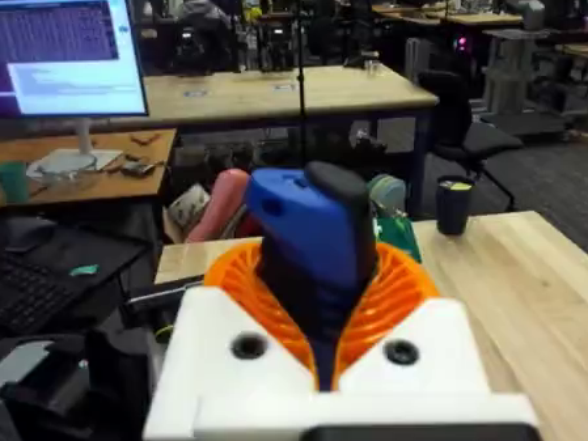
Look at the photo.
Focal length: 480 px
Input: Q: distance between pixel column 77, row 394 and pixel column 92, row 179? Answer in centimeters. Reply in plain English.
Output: The actual distance between pixel column 77, row 394 and pixel column 92, row 179 is close to 133.2 cm.
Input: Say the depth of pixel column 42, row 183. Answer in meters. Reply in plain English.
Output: From the viewpoint of this photo, pixel column 42, row 183 is 1.547 m away.
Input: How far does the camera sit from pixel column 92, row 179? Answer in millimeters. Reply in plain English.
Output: From where the picture was taken, pixel column 92, row 179 is about 1574 mm away.
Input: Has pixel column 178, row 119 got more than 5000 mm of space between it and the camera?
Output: no
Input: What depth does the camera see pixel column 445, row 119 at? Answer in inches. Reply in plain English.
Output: Pixel column 445, row 119 lies at roughly 100.2 in from the camera.
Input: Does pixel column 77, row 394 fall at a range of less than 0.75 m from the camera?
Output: yes
